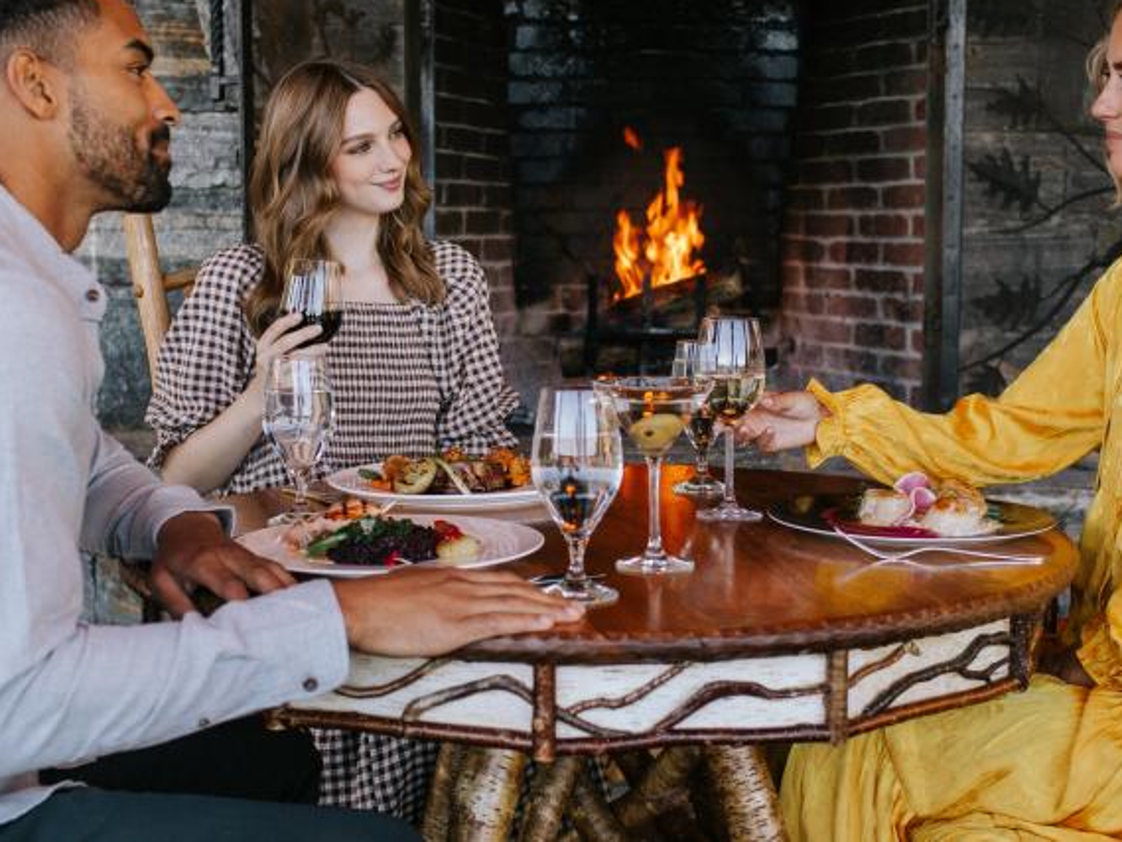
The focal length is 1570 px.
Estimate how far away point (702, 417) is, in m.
2.012
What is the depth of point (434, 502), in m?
1.863
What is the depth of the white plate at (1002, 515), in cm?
183.4
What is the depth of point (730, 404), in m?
1.980
